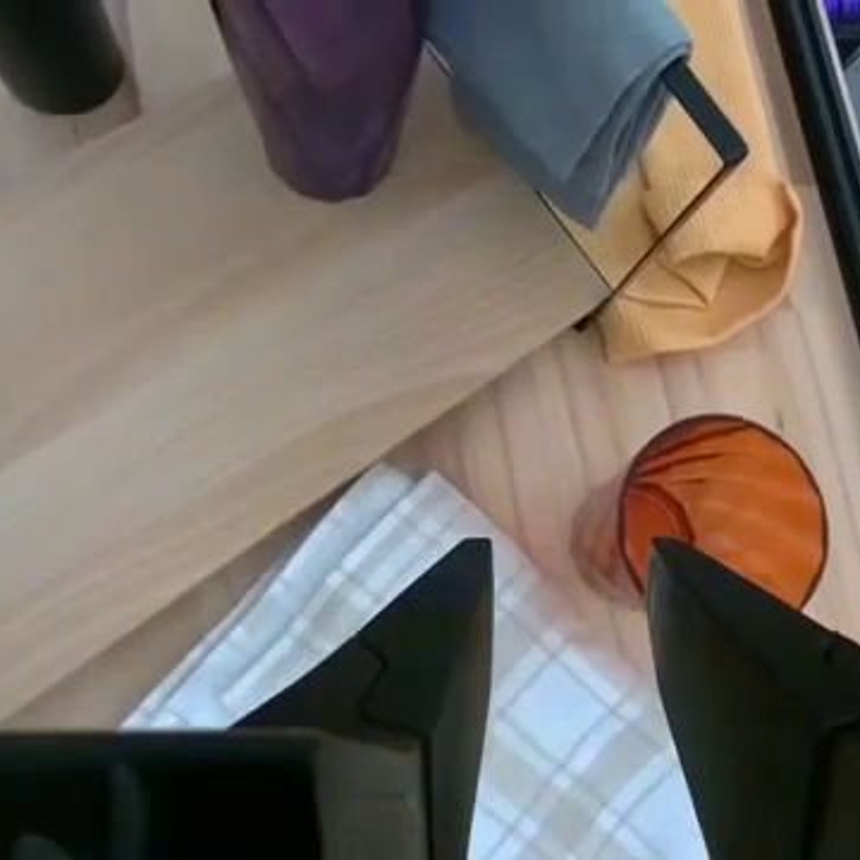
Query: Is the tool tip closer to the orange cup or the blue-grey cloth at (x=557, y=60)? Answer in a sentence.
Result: It's the blue-grey cloth.
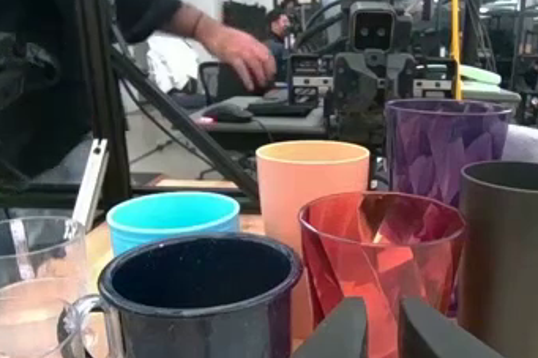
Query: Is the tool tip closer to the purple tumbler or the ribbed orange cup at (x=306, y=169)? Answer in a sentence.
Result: It's the ribbed orange cup.
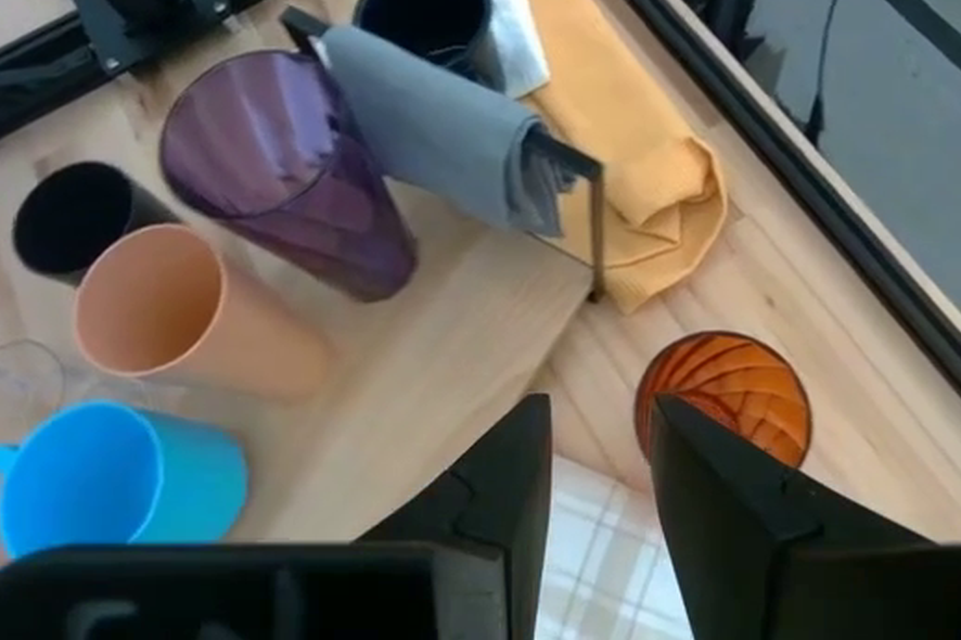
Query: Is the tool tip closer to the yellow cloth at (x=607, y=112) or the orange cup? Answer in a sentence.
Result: It's the orange cup.
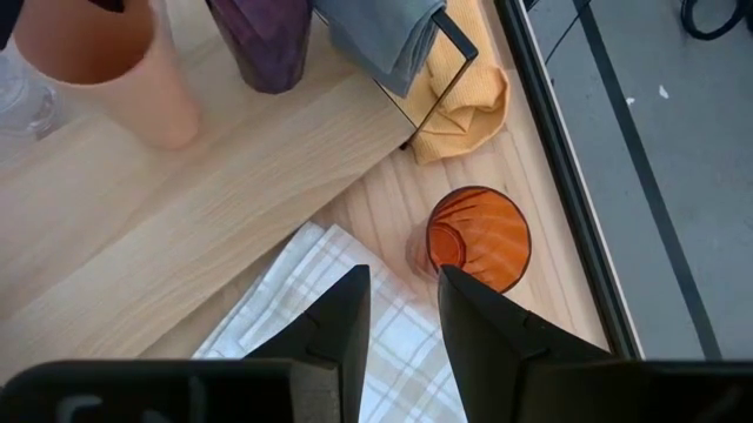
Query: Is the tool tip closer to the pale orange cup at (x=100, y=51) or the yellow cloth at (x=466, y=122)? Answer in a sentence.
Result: It's the pale orange cup.
